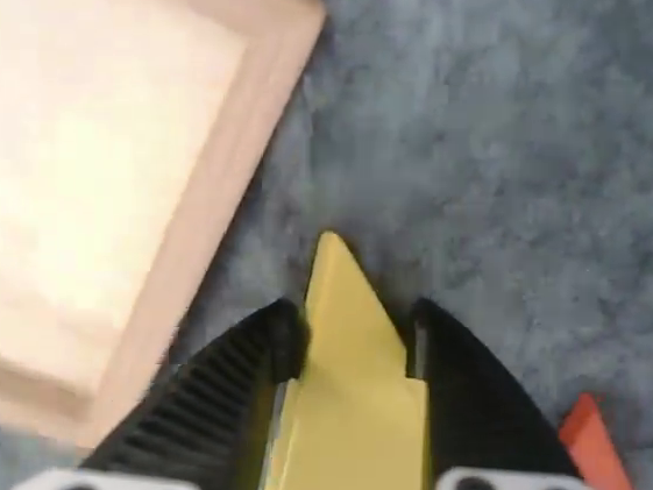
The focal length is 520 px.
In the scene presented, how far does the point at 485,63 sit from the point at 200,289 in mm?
77

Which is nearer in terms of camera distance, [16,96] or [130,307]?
[16,96]

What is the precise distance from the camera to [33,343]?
0.130m

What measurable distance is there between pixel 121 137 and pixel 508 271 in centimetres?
8.5

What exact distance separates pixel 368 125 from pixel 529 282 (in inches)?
2.00

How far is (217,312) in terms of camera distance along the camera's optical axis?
0.409ft

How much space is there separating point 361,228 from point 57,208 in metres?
0.064

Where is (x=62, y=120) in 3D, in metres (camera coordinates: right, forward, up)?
(-0.051, 0.103, 0.024)

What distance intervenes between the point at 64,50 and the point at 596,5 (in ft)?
0.315

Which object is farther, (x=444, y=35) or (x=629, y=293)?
(x=629, y=293)

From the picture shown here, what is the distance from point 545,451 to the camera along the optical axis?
8.1 cm

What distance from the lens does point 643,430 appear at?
134 millimetres

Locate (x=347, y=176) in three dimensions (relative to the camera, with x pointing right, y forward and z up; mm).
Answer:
(4, 107, 14)

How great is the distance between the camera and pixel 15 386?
0.134 meters

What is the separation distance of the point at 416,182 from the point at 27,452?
128mm

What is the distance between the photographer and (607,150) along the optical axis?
10.2 cm

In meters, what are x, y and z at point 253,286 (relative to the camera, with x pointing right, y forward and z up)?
(-0.017, 0.121, -0.010)

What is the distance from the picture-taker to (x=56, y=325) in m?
0.126

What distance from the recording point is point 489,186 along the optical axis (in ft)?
0.349

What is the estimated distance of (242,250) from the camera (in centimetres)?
11.7
